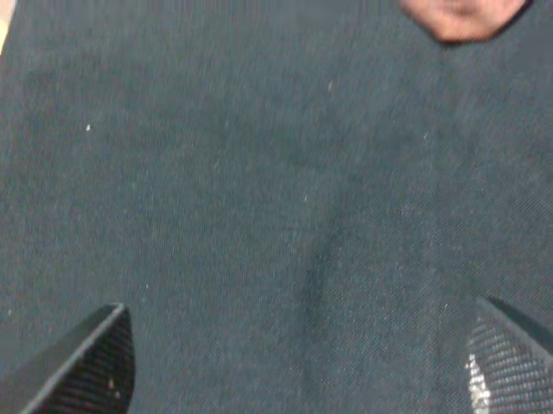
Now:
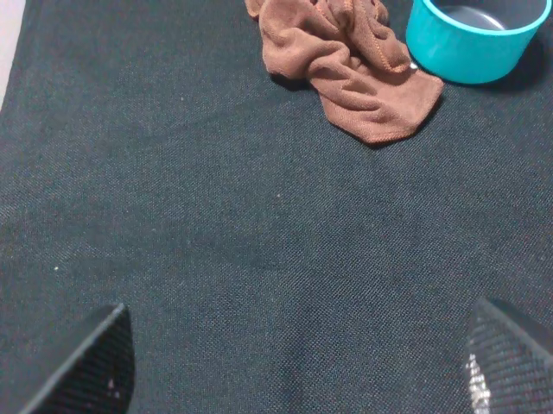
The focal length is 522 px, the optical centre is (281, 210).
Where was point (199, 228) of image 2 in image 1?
[240, 108]
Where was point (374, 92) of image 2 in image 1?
out of view
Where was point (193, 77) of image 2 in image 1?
out of view
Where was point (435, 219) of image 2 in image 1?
[495, 139]
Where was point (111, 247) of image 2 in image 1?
[145, 113]
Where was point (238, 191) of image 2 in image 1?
[286, 72]
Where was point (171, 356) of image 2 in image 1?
[197, 237]
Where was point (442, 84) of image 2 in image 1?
out of view
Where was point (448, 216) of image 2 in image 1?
[510, 138]
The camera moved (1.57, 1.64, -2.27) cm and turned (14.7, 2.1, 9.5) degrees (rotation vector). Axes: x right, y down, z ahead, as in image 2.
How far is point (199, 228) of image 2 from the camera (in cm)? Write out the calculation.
Match in image 1: (240, 108)
Lens distortion: small
Corrected for the turn = (240, 108) rotated by (-14.7, -2.1, -9.5) degrees = (216, 252)
Parallax in y = 252 - 228 = 24 px
Pixels from centre = 252 - 210 = 42 px
Depth = (focal length * move down - pixels from centre * move ahead) / parallax = (522 * 1.64 - 42 * (-2.27)) / 24 = (856.08 - (-95.34)) / 24 = 951.42 / 24 = 39.6 cm
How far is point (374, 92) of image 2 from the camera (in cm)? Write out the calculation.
Match in image 1: out of view, so can't triangulate
Depth by eye ~ 44.9 cm
